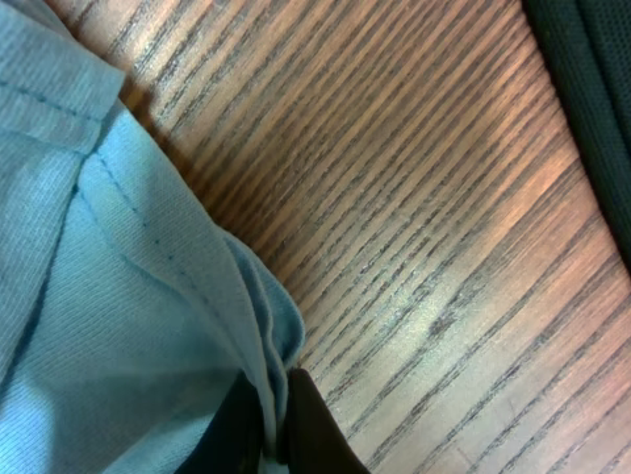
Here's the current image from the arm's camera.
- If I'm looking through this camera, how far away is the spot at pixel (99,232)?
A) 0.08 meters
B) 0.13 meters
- A
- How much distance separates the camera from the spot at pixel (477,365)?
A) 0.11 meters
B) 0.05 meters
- A
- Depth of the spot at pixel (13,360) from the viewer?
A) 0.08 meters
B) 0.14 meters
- A
